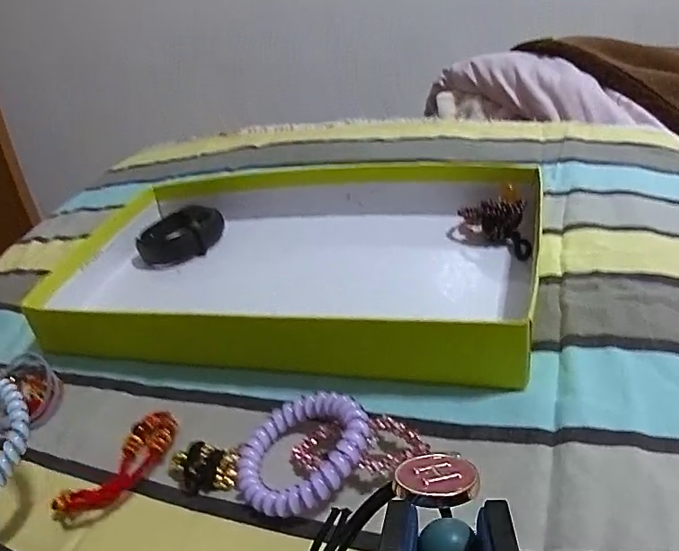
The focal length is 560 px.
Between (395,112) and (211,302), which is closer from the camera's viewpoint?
(211,302)

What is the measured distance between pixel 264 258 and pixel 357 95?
1182 millimetres

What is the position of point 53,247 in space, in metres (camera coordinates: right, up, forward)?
(-0.253, 0.035, 0.444)

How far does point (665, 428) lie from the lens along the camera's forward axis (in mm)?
173

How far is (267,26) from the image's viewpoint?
1.291 metres

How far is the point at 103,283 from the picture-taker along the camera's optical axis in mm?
357

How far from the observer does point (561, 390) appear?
0.201 metres

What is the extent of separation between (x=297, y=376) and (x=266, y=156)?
1.003ft

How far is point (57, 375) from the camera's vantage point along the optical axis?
0.931 feet

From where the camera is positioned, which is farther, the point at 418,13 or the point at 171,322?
the point at 418,13

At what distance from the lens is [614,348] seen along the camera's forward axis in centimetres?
21.1

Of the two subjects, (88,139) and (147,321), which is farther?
(88,139)

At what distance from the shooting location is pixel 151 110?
135.0cm

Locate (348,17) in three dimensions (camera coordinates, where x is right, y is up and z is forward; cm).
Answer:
(-0.3, 66.0, 130.7)

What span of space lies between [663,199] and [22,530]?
402mm

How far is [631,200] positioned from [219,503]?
0.965ft

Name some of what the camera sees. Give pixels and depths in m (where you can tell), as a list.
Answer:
- lilac spiral hair tie [307, 455]
- black elastic cord [338, 549]
- red-and-gold knotted cord [127, 468]
- round pink charm [437, 475]: 0.121 m
- teal bead [448, 547]: 0.101 m

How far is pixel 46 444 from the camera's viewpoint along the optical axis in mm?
239
